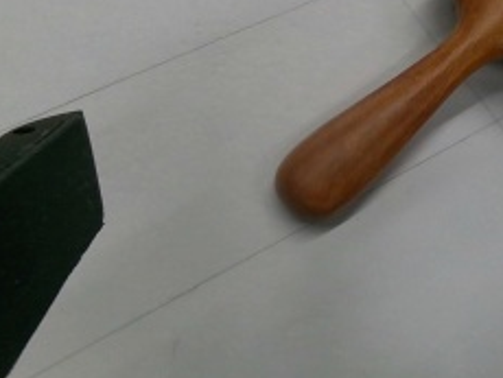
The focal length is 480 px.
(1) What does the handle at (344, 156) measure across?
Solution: Approx. 0.9 in
